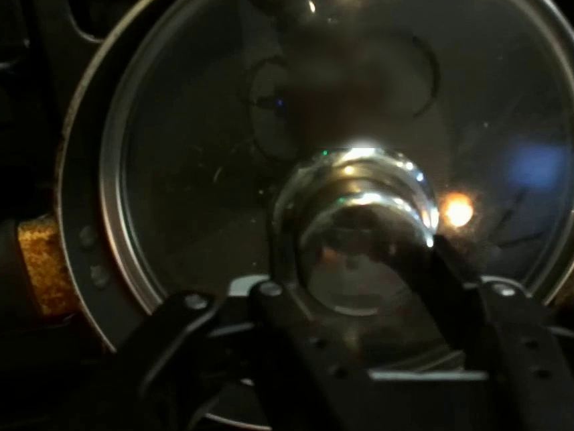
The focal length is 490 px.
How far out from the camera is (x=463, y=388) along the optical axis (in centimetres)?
9.6

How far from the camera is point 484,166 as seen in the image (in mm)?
187

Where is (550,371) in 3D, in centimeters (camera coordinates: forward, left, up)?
(9.2, -4.8, -2.8)

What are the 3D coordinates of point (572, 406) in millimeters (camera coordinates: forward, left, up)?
(82, -46, -31)

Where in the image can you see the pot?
[84, 175]

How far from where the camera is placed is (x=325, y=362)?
91 mm

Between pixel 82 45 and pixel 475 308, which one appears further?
pixel 82 45

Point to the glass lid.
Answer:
(208,175)

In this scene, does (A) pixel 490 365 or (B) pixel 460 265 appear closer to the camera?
(A) pixel 490 365

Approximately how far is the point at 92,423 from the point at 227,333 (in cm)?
4.0

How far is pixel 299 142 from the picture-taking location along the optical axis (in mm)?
173

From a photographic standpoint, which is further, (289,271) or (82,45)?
(82,45)

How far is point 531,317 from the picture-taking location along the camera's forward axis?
0.385ft

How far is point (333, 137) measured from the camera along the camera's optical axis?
17.4cm

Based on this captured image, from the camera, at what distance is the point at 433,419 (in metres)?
0.087

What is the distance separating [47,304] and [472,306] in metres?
0.151

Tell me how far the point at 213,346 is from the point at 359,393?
42 mm

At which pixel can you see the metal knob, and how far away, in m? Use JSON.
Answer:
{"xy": [352, 269], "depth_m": 0.160}

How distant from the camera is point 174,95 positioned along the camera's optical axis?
0.531 feet

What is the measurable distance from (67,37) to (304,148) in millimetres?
124
